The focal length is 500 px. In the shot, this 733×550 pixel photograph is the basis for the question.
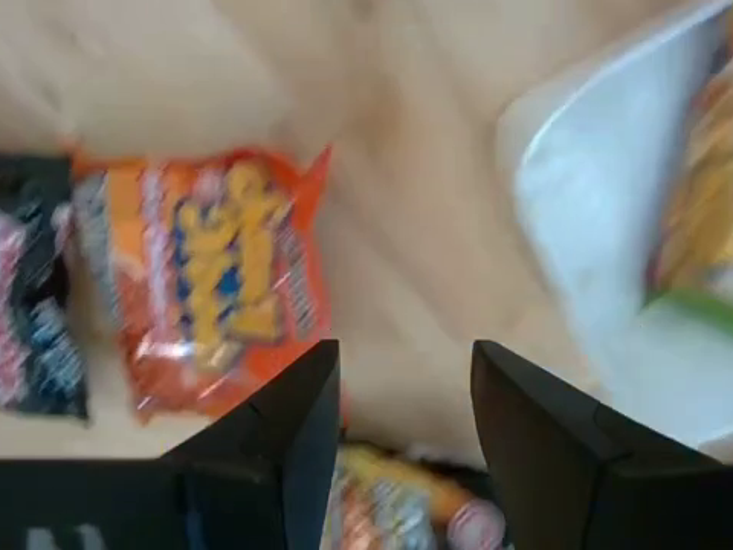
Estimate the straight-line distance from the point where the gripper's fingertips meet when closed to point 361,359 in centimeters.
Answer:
16.4

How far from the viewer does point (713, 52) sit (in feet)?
0.647

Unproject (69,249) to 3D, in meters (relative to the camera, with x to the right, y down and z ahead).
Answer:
(-0.132, -0.011, 0.216)

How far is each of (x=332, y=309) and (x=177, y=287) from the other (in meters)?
0.082

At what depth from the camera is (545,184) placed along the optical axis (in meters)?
0.224

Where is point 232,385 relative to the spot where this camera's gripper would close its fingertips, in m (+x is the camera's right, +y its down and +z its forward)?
(-0.069, 0.030, 0.110)

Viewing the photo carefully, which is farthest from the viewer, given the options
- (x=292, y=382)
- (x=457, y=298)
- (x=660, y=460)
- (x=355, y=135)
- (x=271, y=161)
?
(x=457, y=298)

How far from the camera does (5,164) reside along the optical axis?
197 mm

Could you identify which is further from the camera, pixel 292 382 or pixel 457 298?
pixel 457 298

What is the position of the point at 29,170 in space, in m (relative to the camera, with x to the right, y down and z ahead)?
(-0.136, -0.042, 0.196)

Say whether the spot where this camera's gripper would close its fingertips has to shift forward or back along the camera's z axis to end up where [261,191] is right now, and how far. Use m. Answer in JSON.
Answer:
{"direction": "forward", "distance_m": 0.088}

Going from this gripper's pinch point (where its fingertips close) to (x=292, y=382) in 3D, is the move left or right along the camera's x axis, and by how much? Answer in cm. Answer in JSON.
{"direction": "left", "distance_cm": 2.2}

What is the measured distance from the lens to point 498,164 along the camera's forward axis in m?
0.226

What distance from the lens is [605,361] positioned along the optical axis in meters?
0.267

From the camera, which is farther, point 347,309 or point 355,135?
point 347,309

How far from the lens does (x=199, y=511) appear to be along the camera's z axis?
3.5 cm

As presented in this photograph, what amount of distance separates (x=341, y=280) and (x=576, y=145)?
0.126 metres

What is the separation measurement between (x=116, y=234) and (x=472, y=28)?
0.170 meters

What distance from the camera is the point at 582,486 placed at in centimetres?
6.2

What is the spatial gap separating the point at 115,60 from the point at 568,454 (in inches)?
9.06

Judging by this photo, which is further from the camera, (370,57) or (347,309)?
(347,309)

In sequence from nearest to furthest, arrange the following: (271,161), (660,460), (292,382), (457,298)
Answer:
(660,460)
(292,382)
(271,161)
(457,298)

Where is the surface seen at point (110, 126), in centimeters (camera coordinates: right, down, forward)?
(-11.6, -6.8, 22.1)

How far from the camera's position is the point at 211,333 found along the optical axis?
0.210 metres

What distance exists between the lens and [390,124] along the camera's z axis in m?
0.219

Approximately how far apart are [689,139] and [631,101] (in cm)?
2.8

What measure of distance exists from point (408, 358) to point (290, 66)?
15.7cm
